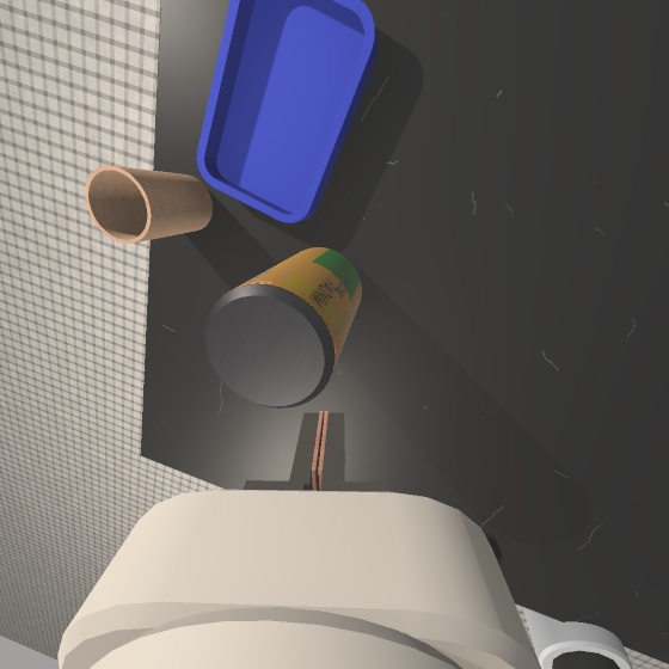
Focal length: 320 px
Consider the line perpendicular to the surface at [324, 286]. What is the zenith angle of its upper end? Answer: 90°
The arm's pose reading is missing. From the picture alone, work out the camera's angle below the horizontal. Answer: 64°
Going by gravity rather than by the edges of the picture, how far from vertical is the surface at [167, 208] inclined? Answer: 1°
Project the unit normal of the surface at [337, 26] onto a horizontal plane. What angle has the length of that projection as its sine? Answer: 0°
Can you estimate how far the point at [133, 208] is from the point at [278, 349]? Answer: 168 mm
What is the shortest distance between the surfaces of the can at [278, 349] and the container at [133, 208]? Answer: 70 mm
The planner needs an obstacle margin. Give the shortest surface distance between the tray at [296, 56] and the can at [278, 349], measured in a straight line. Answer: 21 mm
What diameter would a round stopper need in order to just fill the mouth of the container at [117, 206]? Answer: 39 mm
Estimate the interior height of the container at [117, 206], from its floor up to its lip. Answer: 65 mm
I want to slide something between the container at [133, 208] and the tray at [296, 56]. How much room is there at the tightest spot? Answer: 13 mm
